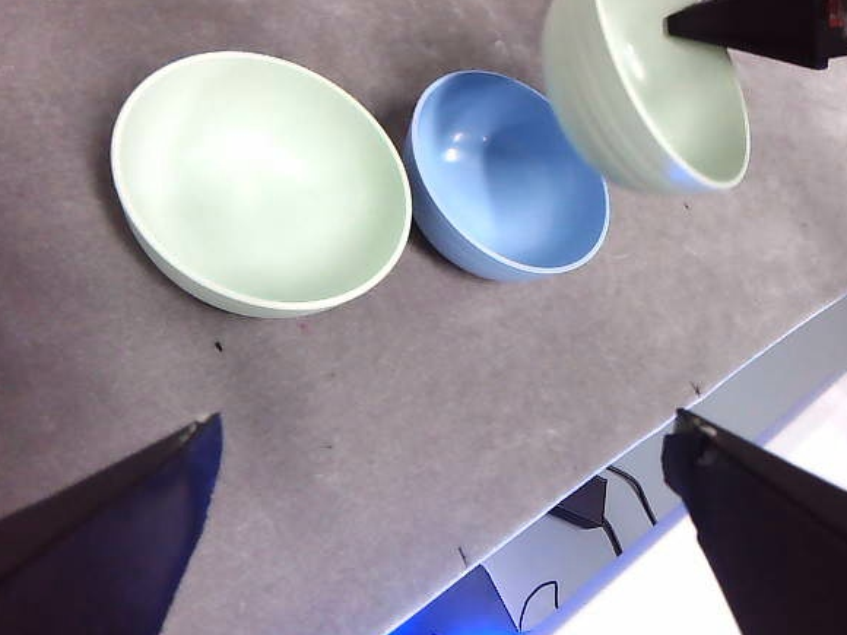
Does the held bowl near <641, 72> appear on the left or right relative to the tool tip?

right

What vertical jog, in the gripper's frame, puts the fingertips in line with the held bowl near <641, 72>? (in inches) Positive means down.

-2.4

How should I move, left or right, to get my gripper in line with the blue bowl near <510, 174>?

right

Given the gripper's current pointing direction, how far ahead of the fingertips is the held bowl near <641, 72>? (in inches)

11.9

